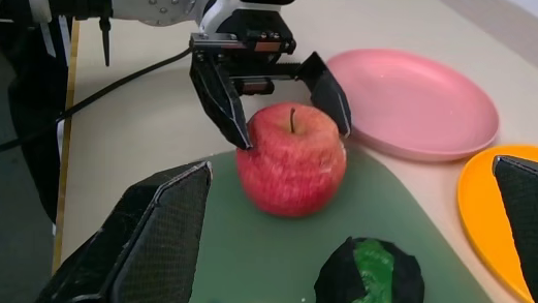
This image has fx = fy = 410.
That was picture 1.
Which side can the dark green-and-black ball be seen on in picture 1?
right

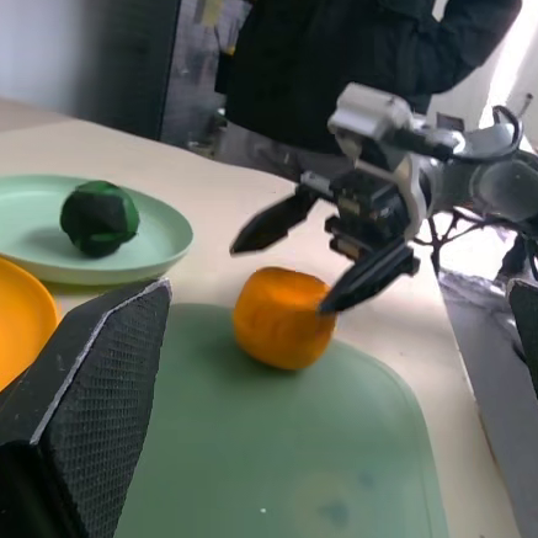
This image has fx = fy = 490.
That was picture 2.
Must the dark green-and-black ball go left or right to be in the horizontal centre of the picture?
right

